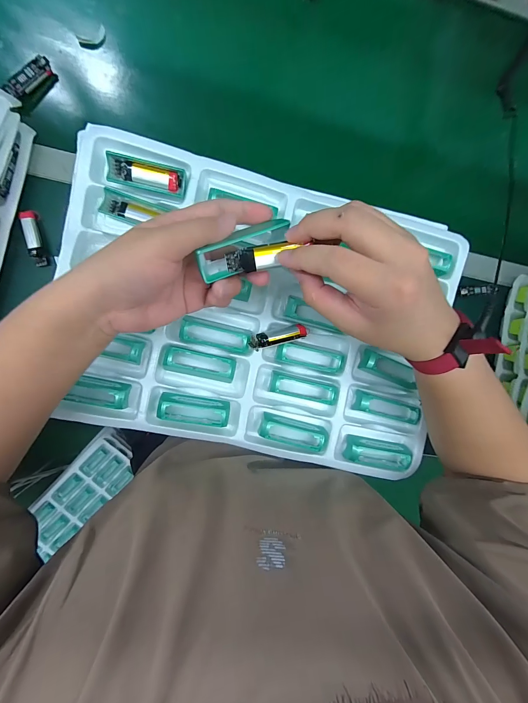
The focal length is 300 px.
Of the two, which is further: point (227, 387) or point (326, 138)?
point (326, 138)

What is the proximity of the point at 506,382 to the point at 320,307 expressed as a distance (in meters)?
0.43

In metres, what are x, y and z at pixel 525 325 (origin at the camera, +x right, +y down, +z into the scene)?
(0.405, -0.041, 0.461)

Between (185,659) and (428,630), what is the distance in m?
0.14

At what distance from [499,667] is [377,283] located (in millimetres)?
233

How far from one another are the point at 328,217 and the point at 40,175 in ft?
1.40

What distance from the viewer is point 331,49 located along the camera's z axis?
56.2 centimetres

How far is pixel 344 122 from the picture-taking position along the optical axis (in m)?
0.64

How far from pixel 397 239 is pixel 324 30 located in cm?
63.1

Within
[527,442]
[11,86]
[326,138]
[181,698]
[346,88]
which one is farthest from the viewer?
[326,138]

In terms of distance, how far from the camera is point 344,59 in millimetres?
571

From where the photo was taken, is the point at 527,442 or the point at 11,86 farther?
the point at 11,86

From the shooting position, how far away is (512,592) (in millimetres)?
207

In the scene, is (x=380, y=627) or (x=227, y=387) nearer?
(x=380, y=627)

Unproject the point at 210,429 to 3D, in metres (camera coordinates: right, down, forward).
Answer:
(-0.062, 0.092, 0.350)

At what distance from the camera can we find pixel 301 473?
1.007ft

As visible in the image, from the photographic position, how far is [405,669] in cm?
15.9

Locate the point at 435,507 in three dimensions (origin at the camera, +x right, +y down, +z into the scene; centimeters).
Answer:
(17.4, 15.8, 30.3)

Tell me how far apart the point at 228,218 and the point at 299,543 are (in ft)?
0.83

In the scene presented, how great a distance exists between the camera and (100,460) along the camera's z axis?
915 millimetres

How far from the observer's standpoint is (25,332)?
0.22 m

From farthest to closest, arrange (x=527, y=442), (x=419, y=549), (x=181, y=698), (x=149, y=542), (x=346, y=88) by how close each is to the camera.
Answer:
(x=346, y=88)
(x=527, y=442)
(x=419, y=549)
(x=149, y=542)
(x=181, y=698)

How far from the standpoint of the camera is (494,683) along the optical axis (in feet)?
0.54
